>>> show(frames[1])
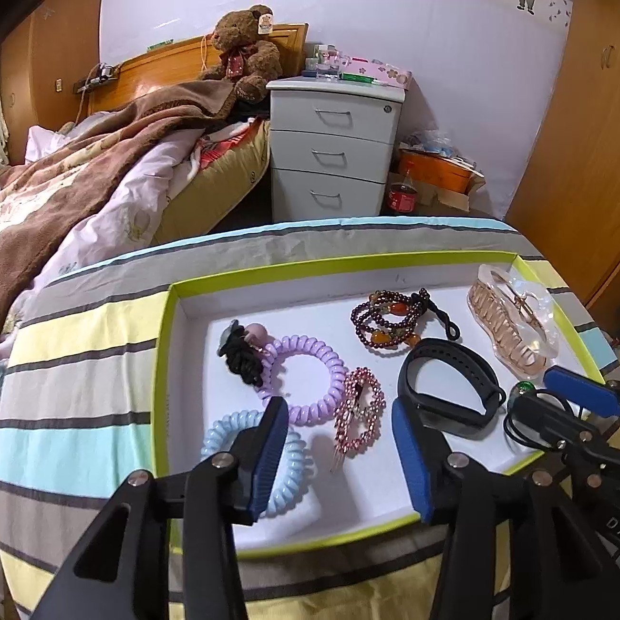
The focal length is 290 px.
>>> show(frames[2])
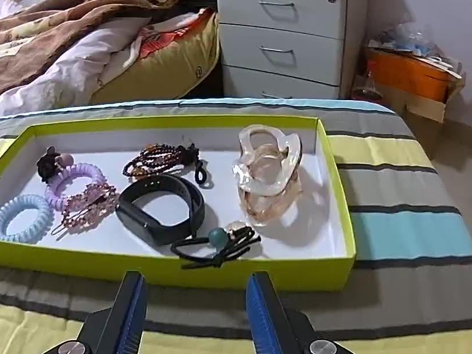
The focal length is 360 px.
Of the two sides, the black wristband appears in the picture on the left.
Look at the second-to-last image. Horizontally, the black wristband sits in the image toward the right.
